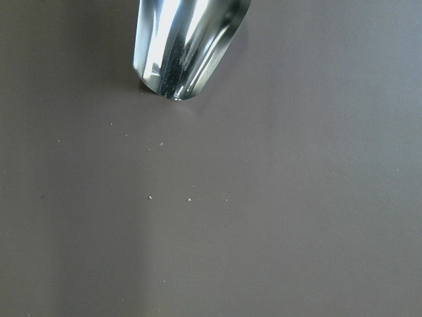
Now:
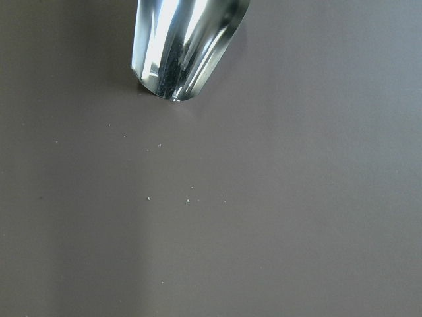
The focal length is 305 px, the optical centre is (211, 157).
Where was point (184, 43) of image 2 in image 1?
[186, 43]
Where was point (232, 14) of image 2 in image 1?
[233, 14]
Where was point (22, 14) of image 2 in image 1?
[25, 14]
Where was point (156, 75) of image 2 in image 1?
[158, 75]
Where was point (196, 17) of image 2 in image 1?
[198, 17]
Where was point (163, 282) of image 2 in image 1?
[164, 281]
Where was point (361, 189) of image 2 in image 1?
[362, 188]
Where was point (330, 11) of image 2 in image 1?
[331, 10]
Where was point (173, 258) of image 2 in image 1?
[175, 257]
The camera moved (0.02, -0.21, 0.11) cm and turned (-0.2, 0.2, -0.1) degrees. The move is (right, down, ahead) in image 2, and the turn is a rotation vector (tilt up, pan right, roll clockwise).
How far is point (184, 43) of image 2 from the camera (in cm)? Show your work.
Match in image 1: (186, 43)
Lens distortion: small
With the camera's turn undone = (186, 43) rotated by (0.2, -0.2, 0.1) degrees = (185, 42)
Parallax in x = 185 - 184 = 1 px, too small to triangulate
Depth ≈ 28.3 cm
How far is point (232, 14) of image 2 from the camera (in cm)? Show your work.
Match in image 1: (233, 14)
Lens distortion: small
With the camera's turn undone = (233, 14) rotated by (0.2, -0.2, 0.1) degrees = (232, 13)
Parallax in y = 13 - 14 = -1 px, too small to triangulate
Depth ≈ 27.8 cm
